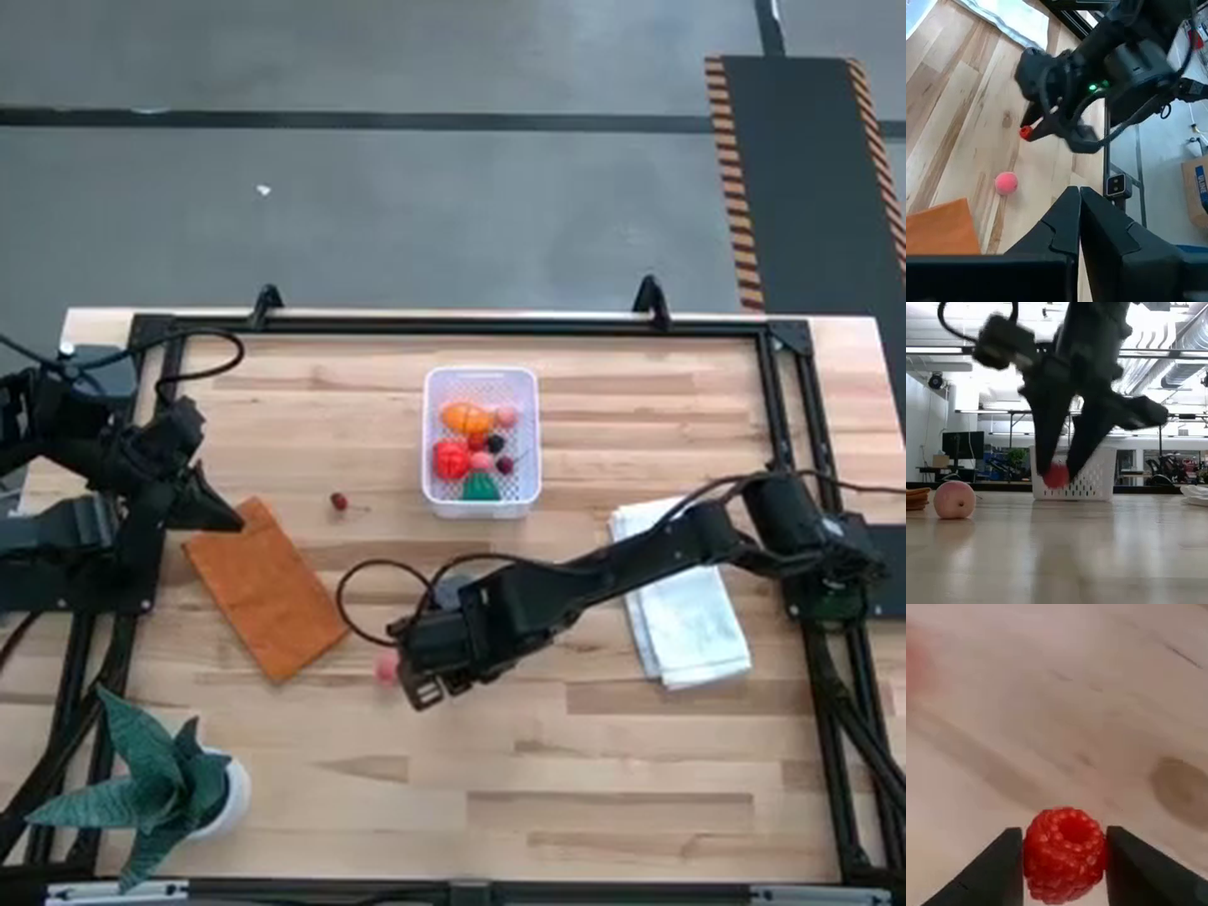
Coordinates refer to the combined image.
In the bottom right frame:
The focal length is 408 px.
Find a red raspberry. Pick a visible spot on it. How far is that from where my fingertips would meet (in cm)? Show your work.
Where the fingertips would meet: pixel (1070, 845), depth ≈ 10.9 cm
Red raspberry: pixel (1063, 854), depth ≈ 9.6 cm
Ahead = object depth - fingertip depth = 9.6 - 10.9 = -1.3 cm
Right of the fingertips ≈ -0.3 cm
Down from the fingertips ≈ 0.0 cm
Total distance = √(ahead² + right² + down²) = √((-1.3)² + (-0.3)² + 0.0²) = 1.3 cm
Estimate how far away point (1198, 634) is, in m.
0.114
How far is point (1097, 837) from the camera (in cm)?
9.9
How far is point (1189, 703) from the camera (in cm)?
12.0
